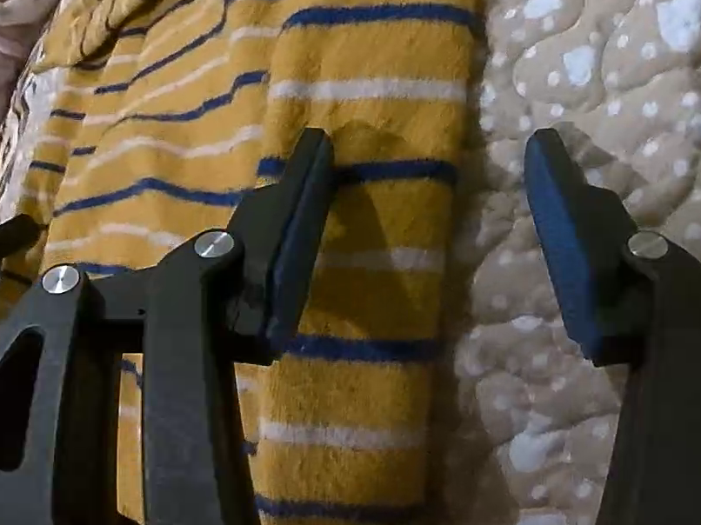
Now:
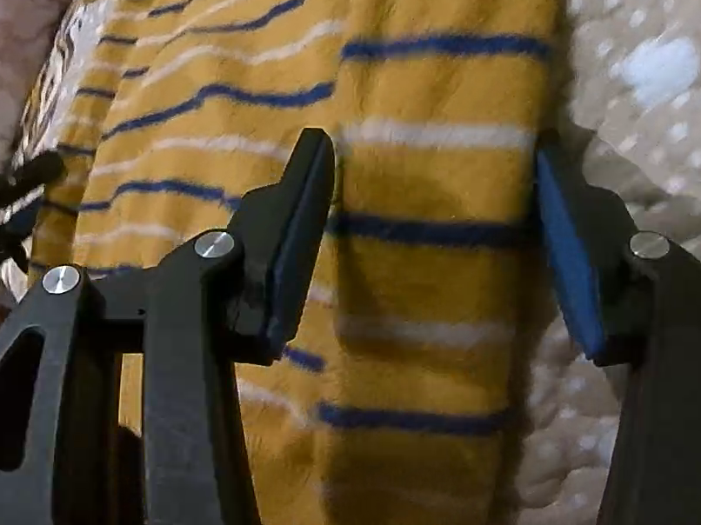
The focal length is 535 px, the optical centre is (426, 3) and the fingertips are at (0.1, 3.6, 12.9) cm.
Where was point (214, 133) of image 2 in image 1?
[152, 226]
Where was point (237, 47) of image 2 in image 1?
[173, 140]
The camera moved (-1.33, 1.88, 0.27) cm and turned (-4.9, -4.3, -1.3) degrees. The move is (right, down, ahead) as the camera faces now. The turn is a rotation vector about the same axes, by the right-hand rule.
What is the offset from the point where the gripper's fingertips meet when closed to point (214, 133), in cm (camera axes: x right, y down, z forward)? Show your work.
Match in image 1: (152, 226)
Lens distortion: too large to triangulate
Depth ≈ 17.8 cm
Right of the camera ≈ -7.6 cm
Down from the camera ≈ 4.7 cm
Offset = (right, down, depth) − fingertips = (-7.6, 4.7, 17.8) − (0.1, 3.6, 12.9) = (-7.7, 1.1, 4.9) cm
Would the fingertips close on that exact spot? no
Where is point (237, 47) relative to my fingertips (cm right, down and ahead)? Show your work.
Match in image 1: (173, 140)
Lens distortion: too large to triangulate
Depth ≈ 20.5 cm
Right of the camera ≈ -7.6 cm
Down from the camera ≈ 1.8 cm
Offset = (right, down, depth) − fingertips = (-7.6, 1.8, 20.5) − (0.1, 3.6, 12.9) = (-7.7, -1.8, 7.6) cm
Would the fingertips close on that exact spot? no
